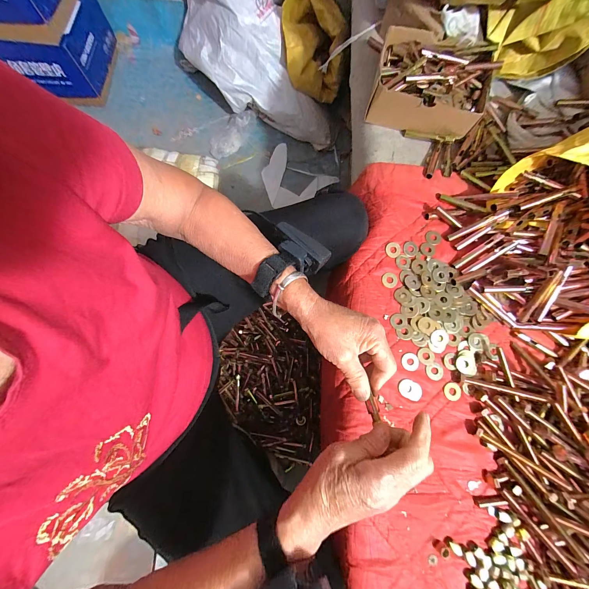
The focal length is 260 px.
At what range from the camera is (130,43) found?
1016 millimetres

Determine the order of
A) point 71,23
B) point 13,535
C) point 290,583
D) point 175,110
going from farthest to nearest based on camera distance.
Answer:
point 175,110, point 71,23, point 290,583, point 13,535

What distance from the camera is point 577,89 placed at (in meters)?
0.50

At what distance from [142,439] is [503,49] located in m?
0.86

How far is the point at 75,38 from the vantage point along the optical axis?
2.712 ft

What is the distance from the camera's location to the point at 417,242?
43.3 cm

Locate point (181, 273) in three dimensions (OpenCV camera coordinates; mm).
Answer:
(-178, -33, 417)

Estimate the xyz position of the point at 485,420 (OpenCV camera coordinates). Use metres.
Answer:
(0.265, 0.175, 0.364)

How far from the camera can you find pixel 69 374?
0.597ft

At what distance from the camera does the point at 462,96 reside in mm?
465

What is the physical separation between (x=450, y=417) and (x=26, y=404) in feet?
1.46

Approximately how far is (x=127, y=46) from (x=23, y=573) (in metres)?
1.50

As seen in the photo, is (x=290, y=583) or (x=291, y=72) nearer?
(x=290, y=583)

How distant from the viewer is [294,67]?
848 millimetres

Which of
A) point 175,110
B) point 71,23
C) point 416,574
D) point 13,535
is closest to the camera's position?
point 13,535

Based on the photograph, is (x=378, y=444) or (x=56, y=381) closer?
(x=56, y=381)

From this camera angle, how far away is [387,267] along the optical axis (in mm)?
415

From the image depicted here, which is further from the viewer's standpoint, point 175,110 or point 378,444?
point 175,110

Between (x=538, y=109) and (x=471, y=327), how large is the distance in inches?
17.92

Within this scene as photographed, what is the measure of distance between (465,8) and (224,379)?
939mm

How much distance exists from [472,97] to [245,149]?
0.73m

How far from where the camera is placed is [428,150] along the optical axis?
48.8 centimetres

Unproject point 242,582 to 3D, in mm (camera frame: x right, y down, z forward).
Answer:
(-44, 241, 221)
